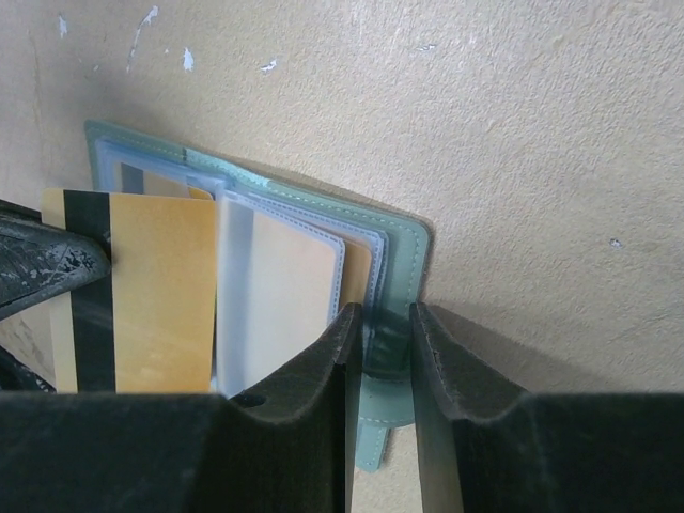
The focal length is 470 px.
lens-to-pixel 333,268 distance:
15 centimetres.
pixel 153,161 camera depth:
19 centimetres.
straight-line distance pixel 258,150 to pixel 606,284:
12 centimetres.
